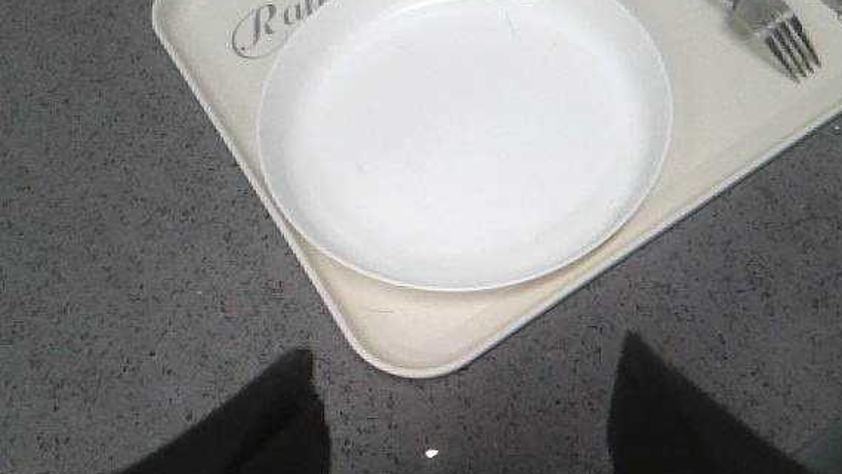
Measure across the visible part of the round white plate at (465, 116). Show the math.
Real size ≈ 18.0 cm
Edge pixels: (259, 122), (669, 122)
Apparent size = 669 - 259 = 410 px
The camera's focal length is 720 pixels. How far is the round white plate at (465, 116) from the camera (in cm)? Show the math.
Depth = focal length * real size / apparent size = 720 * 18.0 / 410 = 31.6 cm
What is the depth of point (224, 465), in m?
0.080
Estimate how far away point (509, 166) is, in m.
0.323
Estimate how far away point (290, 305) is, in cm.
30.3
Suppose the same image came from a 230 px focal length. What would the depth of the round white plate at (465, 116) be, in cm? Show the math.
Depth = focal length * real size / apparent size = 230 * 18.0 / 410 = 10.1 cm
